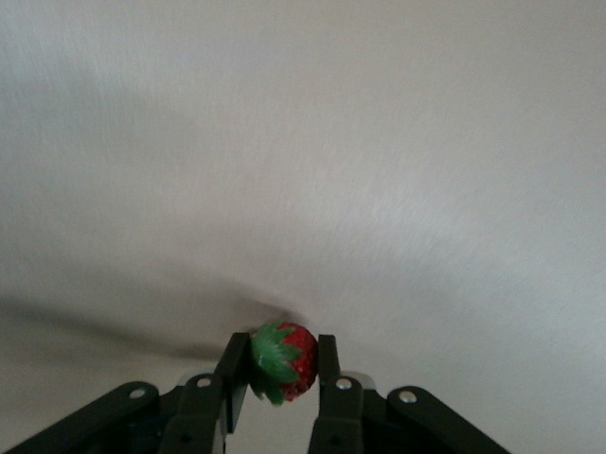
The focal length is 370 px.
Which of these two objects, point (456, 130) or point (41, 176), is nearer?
point (41, 176)

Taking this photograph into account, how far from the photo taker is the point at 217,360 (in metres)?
0.160

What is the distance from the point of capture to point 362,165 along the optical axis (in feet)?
0.534

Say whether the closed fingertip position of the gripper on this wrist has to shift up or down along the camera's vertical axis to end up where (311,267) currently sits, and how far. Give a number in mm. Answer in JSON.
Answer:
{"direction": "up", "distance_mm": 46}

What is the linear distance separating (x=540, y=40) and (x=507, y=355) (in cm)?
15.9

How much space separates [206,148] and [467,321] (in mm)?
151

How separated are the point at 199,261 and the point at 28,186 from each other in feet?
0.223

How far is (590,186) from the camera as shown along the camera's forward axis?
192 mm

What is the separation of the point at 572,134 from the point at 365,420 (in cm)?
17.7

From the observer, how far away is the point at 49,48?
0.131 meters

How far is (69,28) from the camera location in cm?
13.2

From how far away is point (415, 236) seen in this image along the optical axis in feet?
0.568

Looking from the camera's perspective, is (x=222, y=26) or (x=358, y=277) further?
(x=358, y=277)

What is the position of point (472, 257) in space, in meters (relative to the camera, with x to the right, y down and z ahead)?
(0.083, 0.013, 0.182)

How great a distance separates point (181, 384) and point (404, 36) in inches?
6.65

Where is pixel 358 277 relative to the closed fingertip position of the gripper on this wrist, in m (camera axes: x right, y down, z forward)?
(0.035, -0.041, 0.005)

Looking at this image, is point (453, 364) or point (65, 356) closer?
point (65, 356)

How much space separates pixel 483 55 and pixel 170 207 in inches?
6.13

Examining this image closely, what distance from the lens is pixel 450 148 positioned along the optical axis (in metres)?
0.171

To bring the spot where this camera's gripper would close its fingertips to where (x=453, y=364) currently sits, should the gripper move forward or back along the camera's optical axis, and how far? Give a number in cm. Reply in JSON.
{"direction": "forward", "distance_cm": 2.4}

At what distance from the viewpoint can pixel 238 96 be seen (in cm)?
14.8

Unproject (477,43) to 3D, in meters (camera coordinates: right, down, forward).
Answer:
(0.079, -0.086, 0.167)

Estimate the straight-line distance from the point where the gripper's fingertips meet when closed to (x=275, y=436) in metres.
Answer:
0.035

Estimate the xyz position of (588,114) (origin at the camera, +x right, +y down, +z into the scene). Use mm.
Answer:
(144, -59, 185)

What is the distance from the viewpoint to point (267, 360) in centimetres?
14.0
